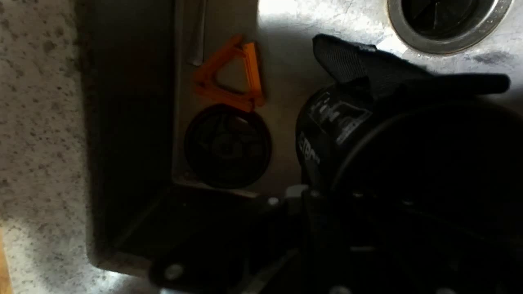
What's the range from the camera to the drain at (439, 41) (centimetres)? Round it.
About 31 cm.

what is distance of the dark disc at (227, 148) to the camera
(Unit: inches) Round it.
Its depth is about 14 in.

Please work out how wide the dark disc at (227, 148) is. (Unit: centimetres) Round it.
It's about 11 cm across.

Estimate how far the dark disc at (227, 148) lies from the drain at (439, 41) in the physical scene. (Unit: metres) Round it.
Looks like 0.26 m.

